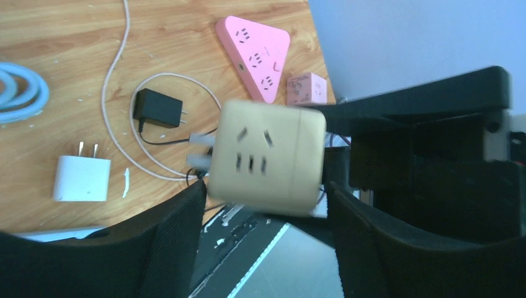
Which way, left or right, is the wrong direction to pan the camera to centre the white charger plug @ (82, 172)?
[A] left [B] right

B

If this photo were rotated 180 degrees, which side would the black adapter be on, left or right?
[A] left [B] right

B

